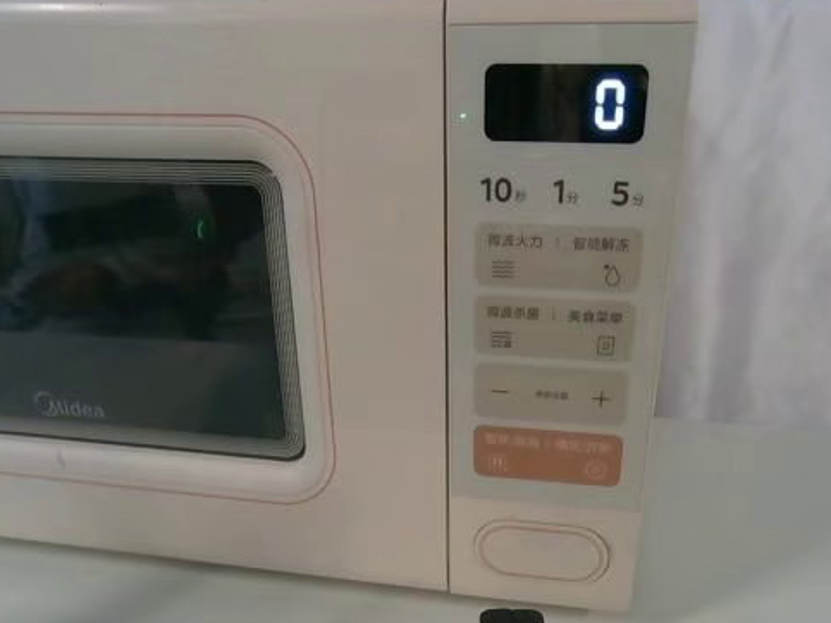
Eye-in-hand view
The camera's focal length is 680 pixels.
1. Quick question, how long is the orange key? Measure in centimeters. Roughly is fine. Tell me briefly.
It's 6 cm long.
2. The button — how long is it? Measure in centimeters. Roughly is fine. Tell me briefly.
I'd guess 6 cm.
3. Which is nearer in depth, the display or the button? Tell me briefly.
Pretty sure it's the display.
4. Tell me how far it is between the display seen at x=568, y=105 and the button seen at x=544, y=551. Measure in centimeters. Roughly is fine. Tell me briefly.
Best guess: 18 cm.
